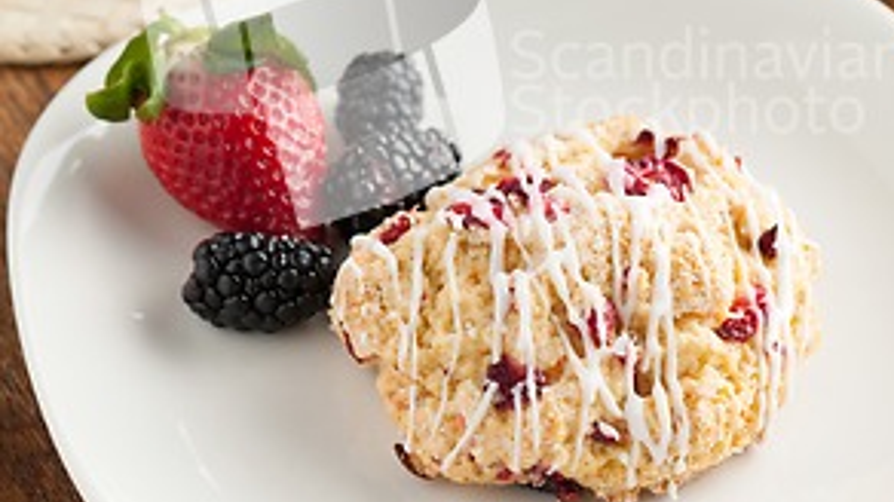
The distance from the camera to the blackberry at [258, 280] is 63.5 centimeters.
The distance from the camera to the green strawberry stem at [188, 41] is 66.2 centimeters.
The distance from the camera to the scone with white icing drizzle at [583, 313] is 61.1 centimeters.
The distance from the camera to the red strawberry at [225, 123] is 65.4 centimeters.
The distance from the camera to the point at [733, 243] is 62.7 centimeters.
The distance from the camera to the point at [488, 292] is 61.6 centimeters.
